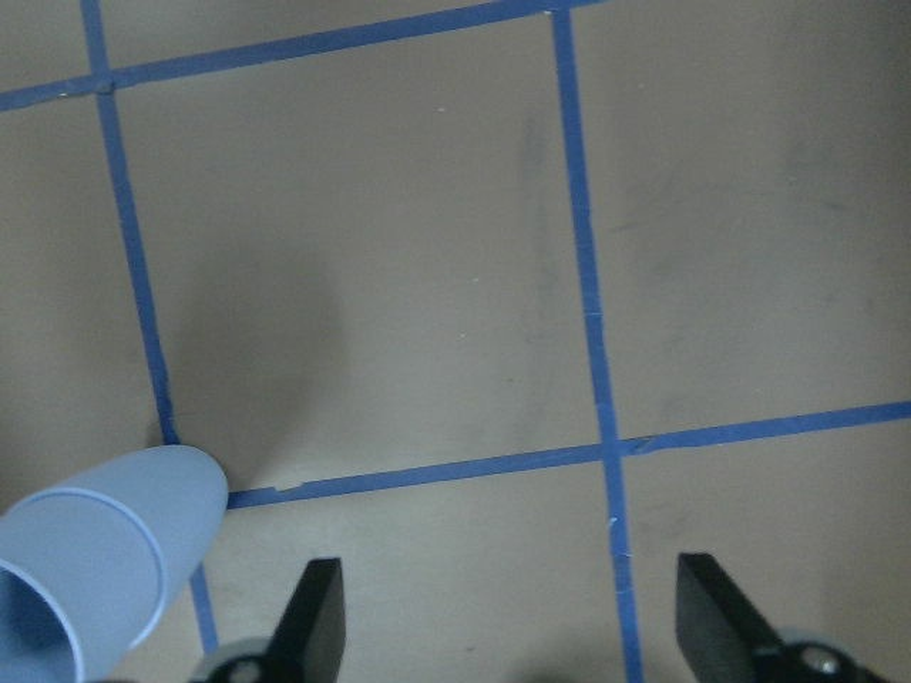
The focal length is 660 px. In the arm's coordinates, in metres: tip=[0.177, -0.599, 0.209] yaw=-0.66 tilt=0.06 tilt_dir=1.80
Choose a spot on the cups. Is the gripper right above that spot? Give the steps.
Cups: at (98, 568)
Where the gripper would land: (498, 417)
Gap right in the image ~ -0.154 m
Gap up in the image ~ -0.031 m
Image right, in the arm's axes = (cos(yaw), sin(yaw)) = (cos(-0.66), sin(-0.66)) = (0.790, -0.613)
Image up, in the arm's axes = (-sin(yaw), cos(yaw)) = (0.613, 0.790)
Move = gap right * image right + gap up * image up = -0.154 * (0.790, -0.613) + (-0.031) * (0.613, 0.790) = (-0.141, 0.070) m
Goal = tip + move = (0.177, -0.599) + (-0.141, 0.070) = (0.036, -0.529) m
Length of the move = sqrt((-0.141)**2 + 0.070**2) = 0.157 m
Lined up (within 0.02 m)? 0.157 >= 0.02, so no
